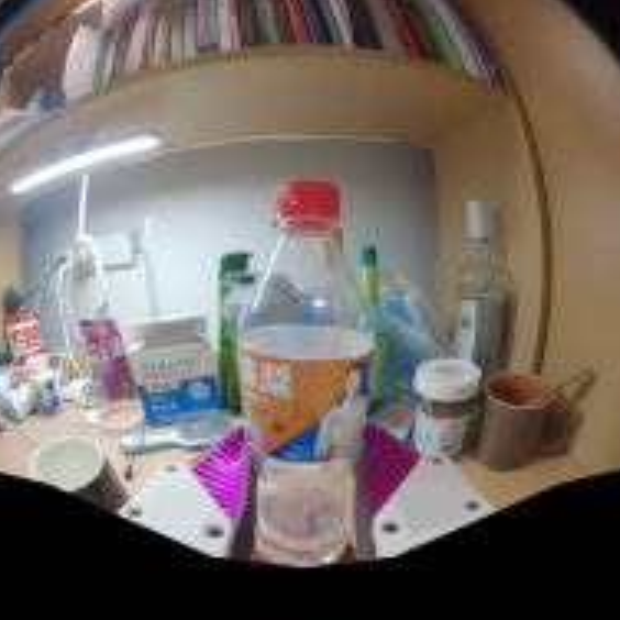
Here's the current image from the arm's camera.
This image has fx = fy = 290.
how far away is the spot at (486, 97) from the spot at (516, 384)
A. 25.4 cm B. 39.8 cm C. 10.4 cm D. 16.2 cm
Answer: B.
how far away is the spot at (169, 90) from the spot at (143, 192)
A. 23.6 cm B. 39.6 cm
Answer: B.
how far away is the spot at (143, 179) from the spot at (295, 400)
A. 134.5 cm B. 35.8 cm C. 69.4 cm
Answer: C.
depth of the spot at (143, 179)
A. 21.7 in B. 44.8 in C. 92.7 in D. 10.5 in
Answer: A.
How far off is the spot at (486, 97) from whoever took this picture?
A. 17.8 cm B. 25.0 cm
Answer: B.
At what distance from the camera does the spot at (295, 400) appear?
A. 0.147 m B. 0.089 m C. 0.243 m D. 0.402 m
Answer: B.
